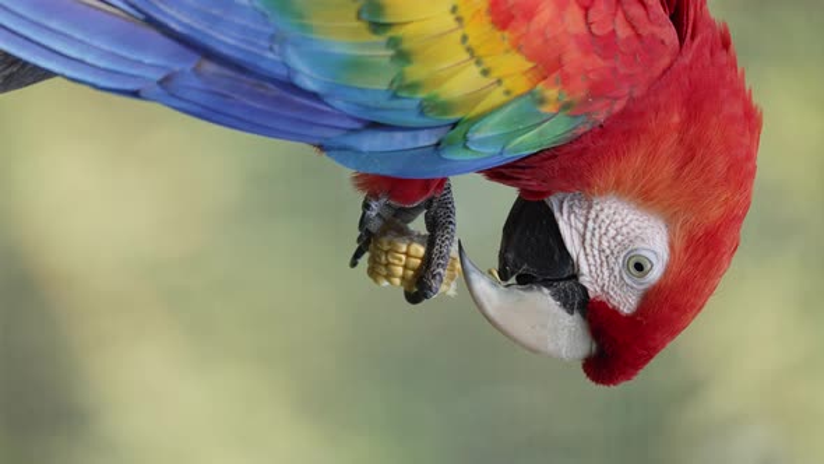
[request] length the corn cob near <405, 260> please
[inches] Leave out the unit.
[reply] 1.6
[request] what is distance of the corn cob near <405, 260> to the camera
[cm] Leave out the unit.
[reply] 71.4
